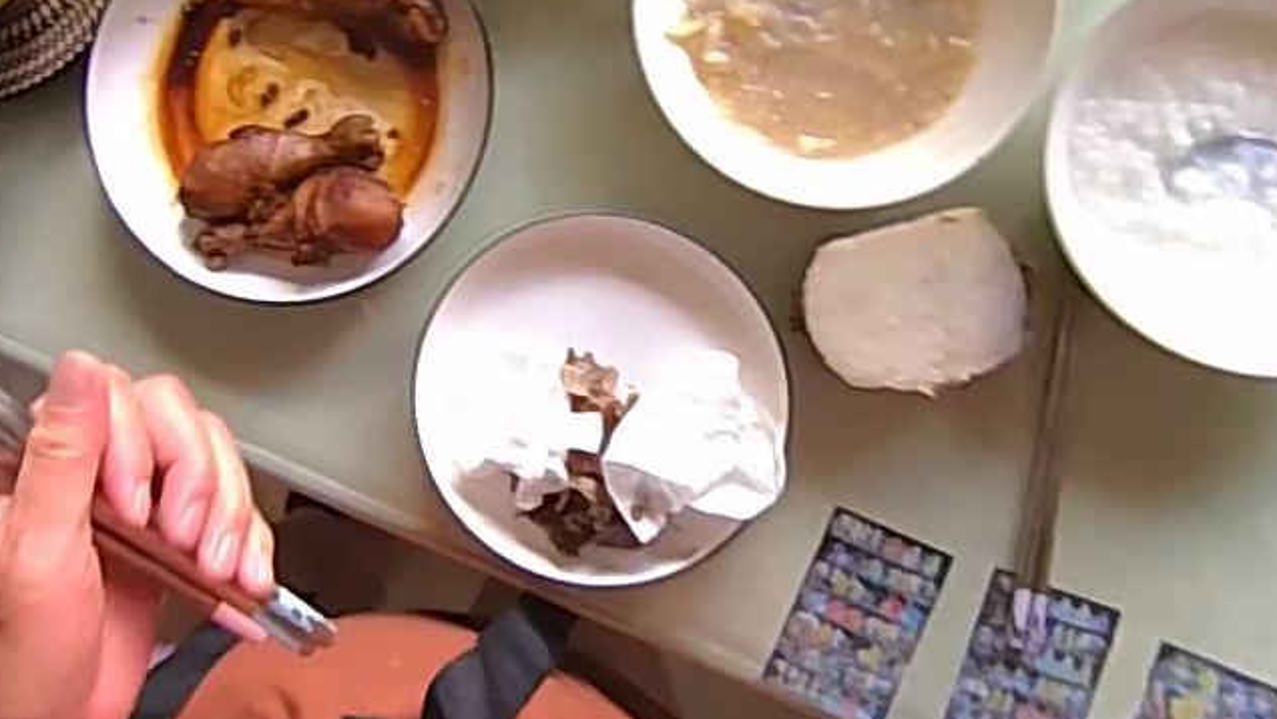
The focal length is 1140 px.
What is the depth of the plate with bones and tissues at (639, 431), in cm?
53.8
